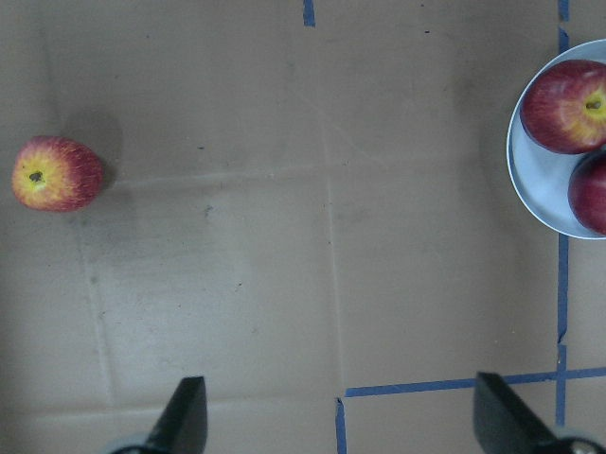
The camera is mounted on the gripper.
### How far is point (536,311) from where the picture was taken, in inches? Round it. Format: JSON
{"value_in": 18}

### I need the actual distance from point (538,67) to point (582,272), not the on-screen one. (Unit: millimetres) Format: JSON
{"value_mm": 211}

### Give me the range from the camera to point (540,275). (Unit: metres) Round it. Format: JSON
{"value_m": 0.45}

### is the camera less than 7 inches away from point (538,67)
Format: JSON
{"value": false}

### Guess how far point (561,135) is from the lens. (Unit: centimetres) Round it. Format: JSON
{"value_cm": 36}

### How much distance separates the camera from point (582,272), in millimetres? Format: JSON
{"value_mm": 449}

